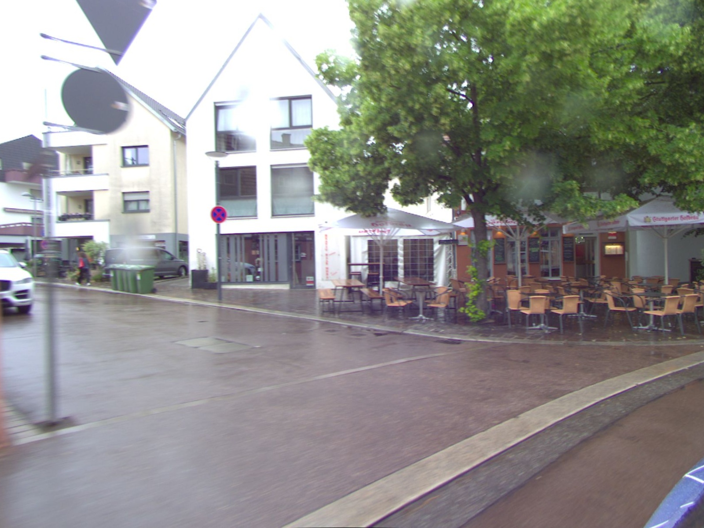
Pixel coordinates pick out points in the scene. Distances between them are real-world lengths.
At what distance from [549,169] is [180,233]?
2420 cm

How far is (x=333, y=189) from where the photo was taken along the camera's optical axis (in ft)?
35.6

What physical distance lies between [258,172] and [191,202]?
329 cm

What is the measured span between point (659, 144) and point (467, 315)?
522 centimetres

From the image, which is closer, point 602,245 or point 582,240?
point 602,245

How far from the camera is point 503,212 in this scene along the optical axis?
33.2ft

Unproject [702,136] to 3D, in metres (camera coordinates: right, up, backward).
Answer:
(6.48, 2.27, -8.12)

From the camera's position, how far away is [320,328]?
31.2 feet

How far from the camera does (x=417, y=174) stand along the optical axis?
10031 millimetres

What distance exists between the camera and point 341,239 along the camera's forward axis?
1824 centimetres

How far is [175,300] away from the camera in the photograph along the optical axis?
49.0ft

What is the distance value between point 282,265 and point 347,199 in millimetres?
8375

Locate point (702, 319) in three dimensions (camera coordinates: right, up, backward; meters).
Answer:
(7.81, -1.19, -9.82)

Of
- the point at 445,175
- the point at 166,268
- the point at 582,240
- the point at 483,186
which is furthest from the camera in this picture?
the point at 166,268

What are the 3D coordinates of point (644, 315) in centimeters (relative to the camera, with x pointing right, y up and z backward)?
(687, -116, -1035)

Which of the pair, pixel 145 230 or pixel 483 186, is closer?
pixel 483 186

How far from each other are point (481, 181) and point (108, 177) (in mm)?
25487

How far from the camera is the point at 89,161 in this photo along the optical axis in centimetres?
3031

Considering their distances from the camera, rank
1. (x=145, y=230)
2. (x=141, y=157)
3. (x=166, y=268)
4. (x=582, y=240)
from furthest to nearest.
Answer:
1. (x=141, y=157)
2. (x=145, y=230)
3. (x=166, y=268)
4. (x=582, y=240)

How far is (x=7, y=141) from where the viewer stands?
1714 inches

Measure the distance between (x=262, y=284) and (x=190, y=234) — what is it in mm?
3847

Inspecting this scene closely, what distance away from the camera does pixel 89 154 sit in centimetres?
2998

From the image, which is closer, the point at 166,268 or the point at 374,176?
the point at 374,176
